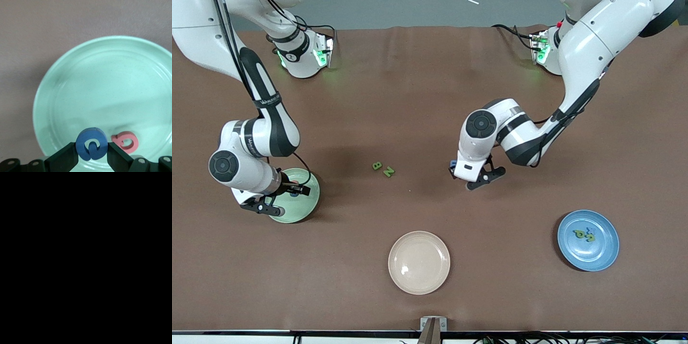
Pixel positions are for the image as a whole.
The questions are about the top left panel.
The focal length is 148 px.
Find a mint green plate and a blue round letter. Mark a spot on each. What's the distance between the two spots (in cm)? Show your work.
Mint green plate: pixel (117, 91), depth ≈ 19.2 cm
Blue round letter: pixel (91, 144), depth ≈ 14.6 cm
Gap in the image plane ≈ 6.0 cm
Depth gap = 19.2 − 14.6 = 4.6 cm
Distance = √(gap in the image plane² + depth gap²) = √(6.0² + 4.6²) = 7.6 cm
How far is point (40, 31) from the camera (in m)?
0.176
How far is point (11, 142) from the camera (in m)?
0.211
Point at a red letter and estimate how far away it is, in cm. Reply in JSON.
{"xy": [125, 141], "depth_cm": 20.9}
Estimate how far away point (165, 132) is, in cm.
20.4
